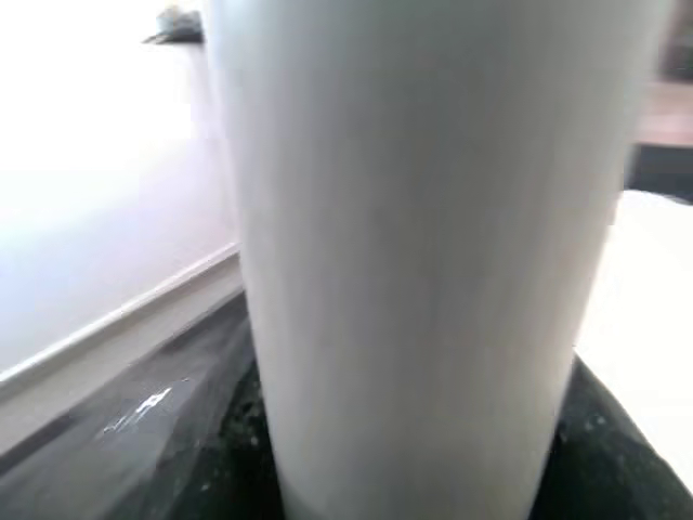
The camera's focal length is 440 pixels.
<question>For the log: distance between the leg at (432, 249) and the spot at (298, 270), in centimetres? Tell me briefly.</question>
<answer>Estimated: 1.7 cm.</answer>
<question>What is the distance between the camera and the leg at (432, 249), in centimetres? Tell me briefly.</question>
<answer>5.1 cm or so.</answer>
<question>Could you estimate how far the spot at (248, 112) is from the camera, in centimetres? Tell me briefly.</question>
<answer>4.9 cm or so.</answer>
